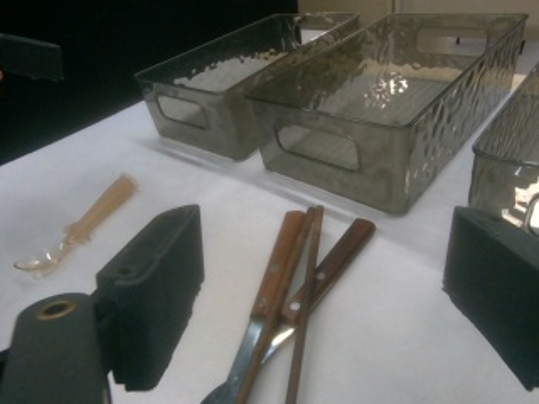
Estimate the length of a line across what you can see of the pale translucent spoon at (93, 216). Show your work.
Real size ≈ 11.7 cm
Endpoints: (30, 270), (134, 182)
Apparent size = √((134 - 30)² + (270 - 182)²) = 136 px
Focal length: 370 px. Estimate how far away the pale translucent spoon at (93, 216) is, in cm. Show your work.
Distance = focal length × real size / apparent size = 370 × 11.7 / 136 = 31.8 cm
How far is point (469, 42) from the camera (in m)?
0.417
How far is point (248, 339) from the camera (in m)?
0.209
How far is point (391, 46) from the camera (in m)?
0.467
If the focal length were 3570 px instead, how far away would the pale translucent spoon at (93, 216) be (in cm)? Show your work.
Distance = focal length × real size / apparent size = 3570 × 11.7 / 136 = 307.1 cm
